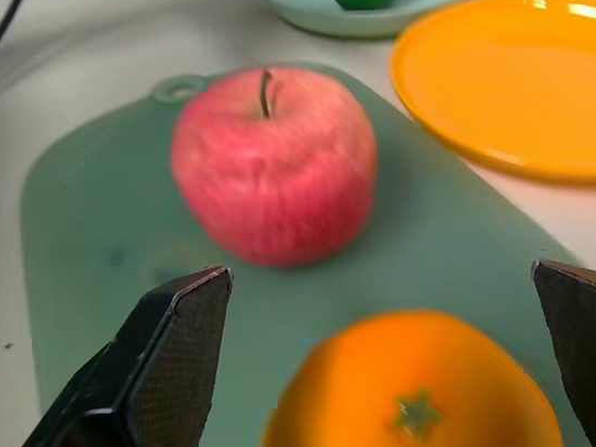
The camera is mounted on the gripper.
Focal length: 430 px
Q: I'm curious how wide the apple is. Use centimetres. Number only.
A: 7.3
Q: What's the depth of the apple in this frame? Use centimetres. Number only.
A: 14.2
